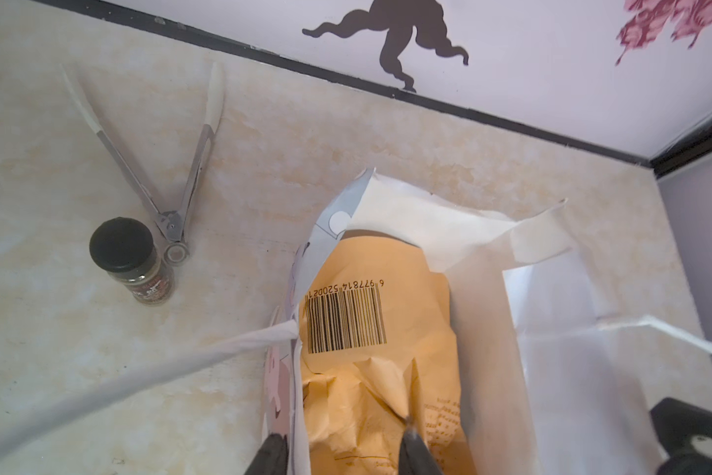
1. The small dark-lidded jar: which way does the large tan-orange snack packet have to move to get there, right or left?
Left.
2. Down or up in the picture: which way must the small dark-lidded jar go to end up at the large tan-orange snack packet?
Down.
